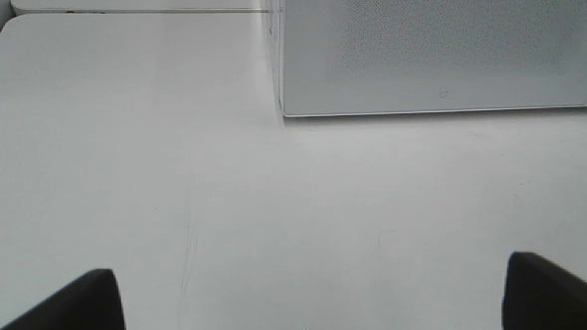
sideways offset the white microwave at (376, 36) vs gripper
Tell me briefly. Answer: Close to 63 mm right.
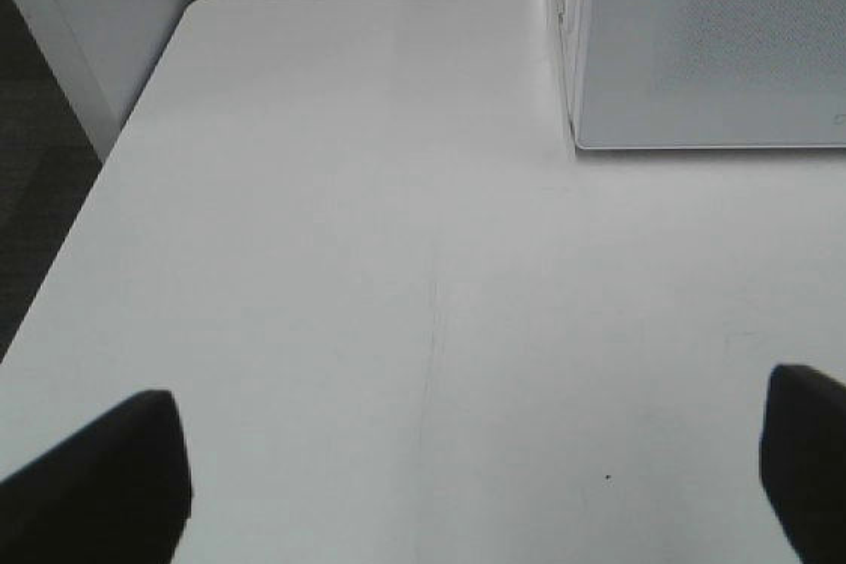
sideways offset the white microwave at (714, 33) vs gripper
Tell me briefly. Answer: Close to 152 mm right.
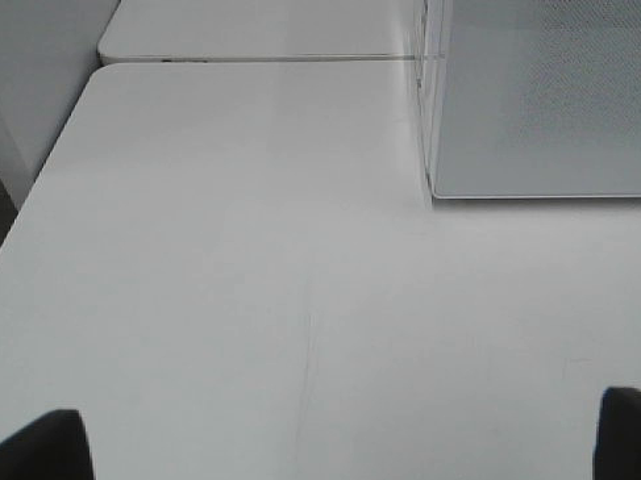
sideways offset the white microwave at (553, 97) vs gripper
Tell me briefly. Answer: Close to 152 mm right.
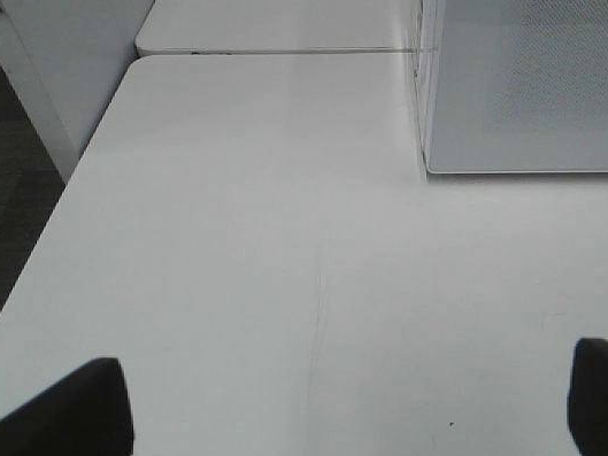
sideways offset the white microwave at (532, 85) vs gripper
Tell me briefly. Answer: Close to 152 mm right.
